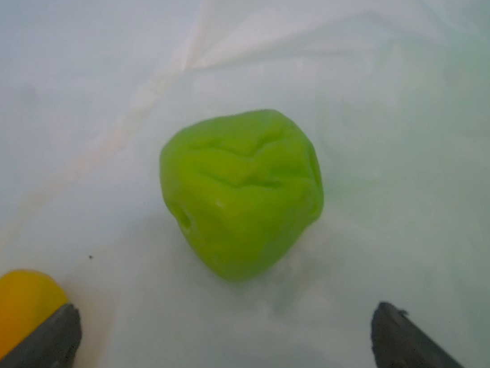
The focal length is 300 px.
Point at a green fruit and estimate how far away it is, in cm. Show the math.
Position in the image: (240, 167)
Opposite edges: (180, 227), (312, 146)
Span in pixels = sqrt((312 - 180)^2 + (227 - 146)^2) = 155 px
Real span: about 6.9 cm
Depth = focal length * real span / span in pixels = 300 * 6.9 / 155 = 13.4 cm
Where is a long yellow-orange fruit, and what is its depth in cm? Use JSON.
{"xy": [22, 298], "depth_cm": 14.9}
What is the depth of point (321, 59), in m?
0.232
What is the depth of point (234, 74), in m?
0.242
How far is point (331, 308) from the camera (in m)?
0.144
